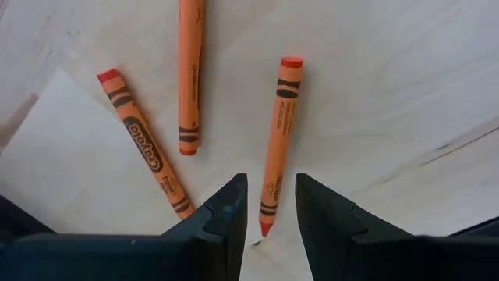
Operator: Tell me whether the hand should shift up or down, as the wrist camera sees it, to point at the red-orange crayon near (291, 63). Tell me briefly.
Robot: Head up to aim at the red-orange crayon near (291, 63).
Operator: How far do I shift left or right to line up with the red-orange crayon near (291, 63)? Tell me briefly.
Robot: 5 millimeters to the right or so.
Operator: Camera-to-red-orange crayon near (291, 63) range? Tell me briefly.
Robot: Depth: 94 millimeters.
